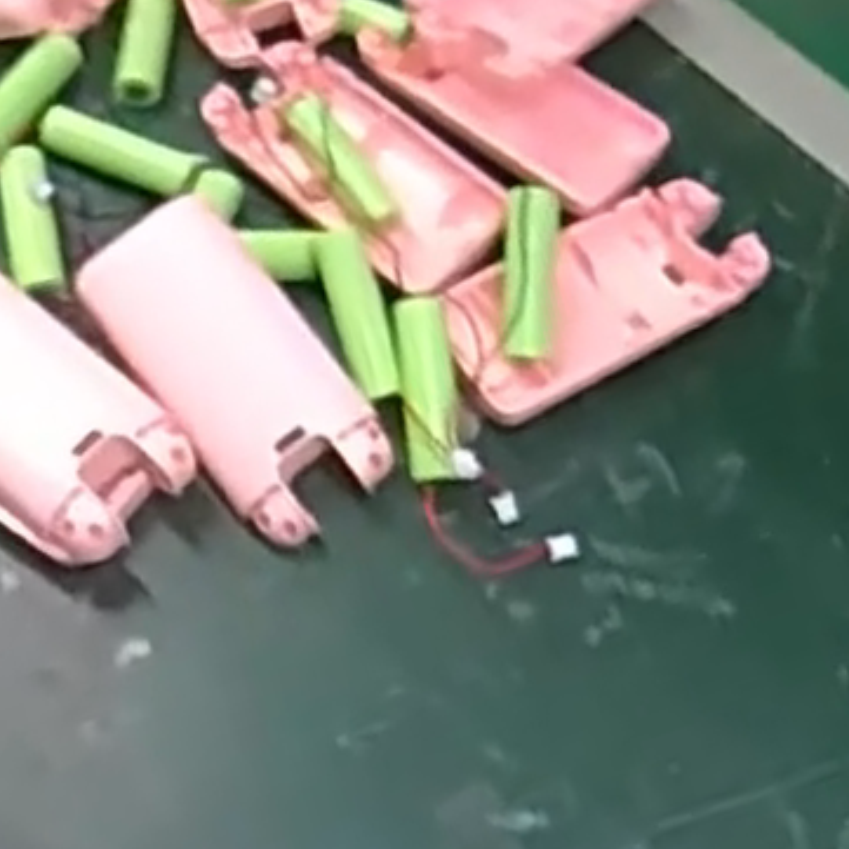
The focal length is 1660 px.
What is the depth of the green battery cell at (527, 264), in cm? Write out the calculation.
Edge pixels: (535, 186), (523, 364)
Real span ≈ 5.0 cm
Apparent span = √((535 - 523)² + (364 - 186)²) = 178 px
Distance = focal length · real span / apparent span = 1660 · 5.0 / 178 = 46.6 cm
